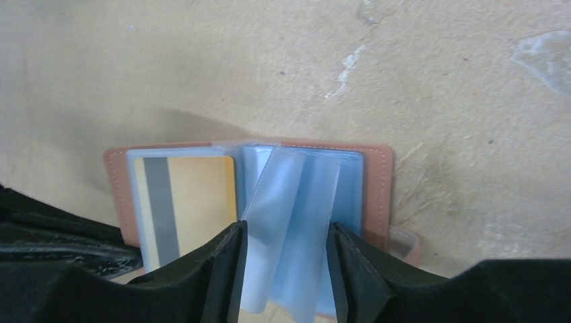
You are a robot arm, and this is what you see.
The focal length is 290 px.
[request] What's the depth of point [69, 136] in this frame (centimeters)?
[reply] 25 centimeters.
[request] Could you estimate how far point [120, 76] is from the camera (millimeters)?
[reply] 206 millimeters.
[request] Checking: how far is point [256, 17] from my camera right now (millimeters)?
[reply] 156 millimeters.
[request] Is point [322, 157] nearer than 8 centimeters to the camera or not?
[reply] No.
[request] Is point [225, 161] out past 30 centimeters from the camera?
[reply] No.
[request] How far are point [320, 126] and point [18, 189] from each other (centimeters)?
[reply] 34 centimeters.
